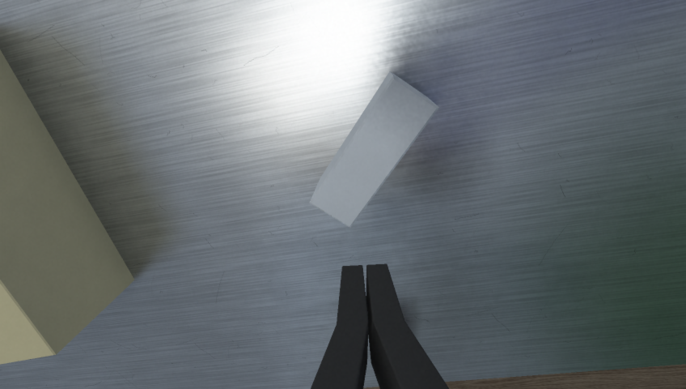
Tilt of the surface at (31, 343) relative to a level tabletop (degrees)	0
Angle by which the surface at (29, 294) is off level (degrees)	90
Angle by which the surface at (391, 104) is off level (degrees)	0
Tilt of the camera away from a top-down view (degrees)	23
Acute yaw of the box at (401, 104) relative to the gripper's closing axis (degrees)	55
